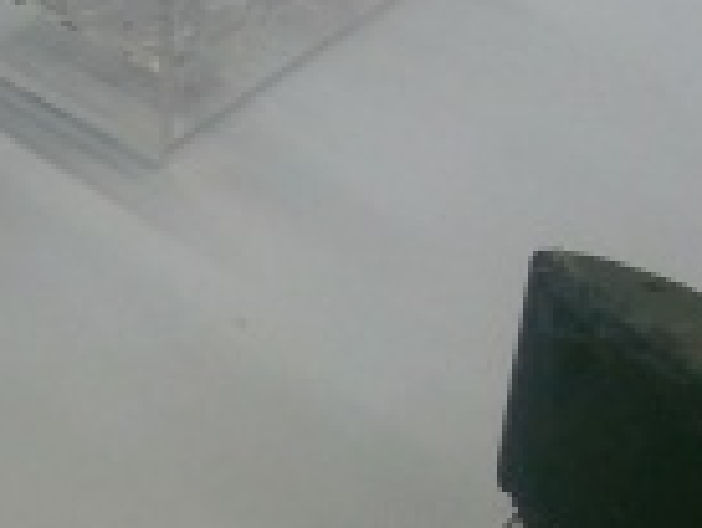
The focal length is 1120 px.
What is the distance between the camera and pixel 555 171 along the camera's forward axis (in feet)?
1.08

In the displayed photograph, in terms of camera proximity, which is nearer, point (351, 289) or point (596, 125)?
point (351, 289)

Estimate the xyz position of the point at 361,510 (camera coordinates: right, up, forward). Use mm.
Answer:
(2, -51, 235)

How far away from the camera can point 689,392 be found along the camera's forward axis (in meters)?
0.09

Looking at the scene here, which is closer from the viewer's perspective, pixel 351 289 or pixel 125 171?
pixel 351 289

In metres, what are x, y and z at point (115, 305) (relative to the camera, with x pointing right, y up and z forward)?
(-0.057, -0.010, 0.270)

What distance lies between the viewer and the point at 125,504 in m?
0.23

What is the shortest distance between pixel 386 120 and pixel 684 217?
0.268ft

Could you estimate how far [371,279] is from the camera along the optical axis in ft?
0.94

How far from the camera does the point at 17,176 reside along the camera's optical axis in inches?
11.94

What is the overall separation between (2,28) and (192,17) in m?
0.08

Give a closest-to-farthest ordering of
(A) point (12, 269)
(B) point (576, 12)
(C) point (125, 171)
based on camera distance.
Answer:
(A) point (12, 269) → (C) point (125, 171) → (B) point (576, 12)

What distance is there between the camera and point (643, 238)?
0.31 metres

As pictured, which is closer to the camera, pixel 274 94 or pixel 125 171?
pixel 125 171

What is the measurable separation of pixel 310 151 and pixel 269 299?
0.06 metres

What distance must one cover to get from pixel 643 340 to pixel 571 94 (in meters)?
0.27

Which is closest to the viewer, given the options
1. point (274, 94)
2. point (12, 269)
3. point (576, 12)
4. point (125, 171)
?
point (12, 269)

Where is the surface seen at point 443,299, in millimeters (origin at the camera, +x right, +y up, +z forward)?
(21, -9, 285)

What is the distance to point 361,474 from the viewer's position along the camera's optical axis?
9.51 inches

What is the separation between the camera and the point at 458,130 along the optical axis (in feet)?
1.11

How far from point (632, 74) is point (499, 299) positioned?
0.11 meters

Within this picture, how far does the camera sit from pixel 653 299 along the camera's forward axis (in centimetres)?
10.0

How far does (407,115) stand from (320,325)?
92 mm
